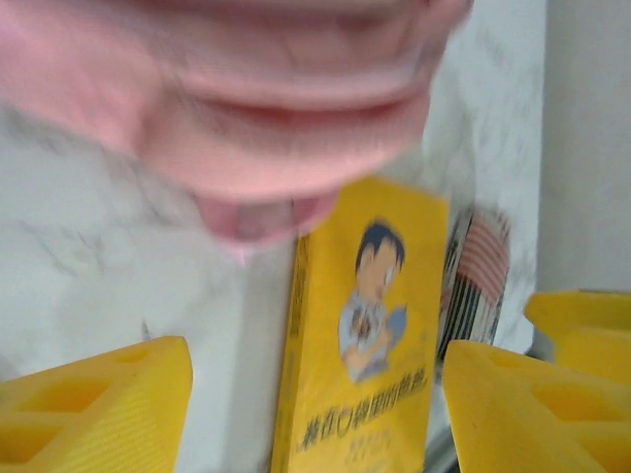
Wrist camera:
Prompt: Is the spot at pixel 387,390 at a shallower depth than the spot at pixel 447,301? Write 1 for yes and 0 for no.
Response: 1

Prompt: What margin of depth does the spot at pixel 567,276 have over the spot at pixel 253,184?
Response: 41.6 cm

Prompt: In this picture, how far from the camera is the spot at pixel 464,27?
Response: 34.5 cm

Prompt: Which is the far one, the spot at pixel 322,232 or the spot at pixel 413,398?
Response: the spot at pixel 413,398

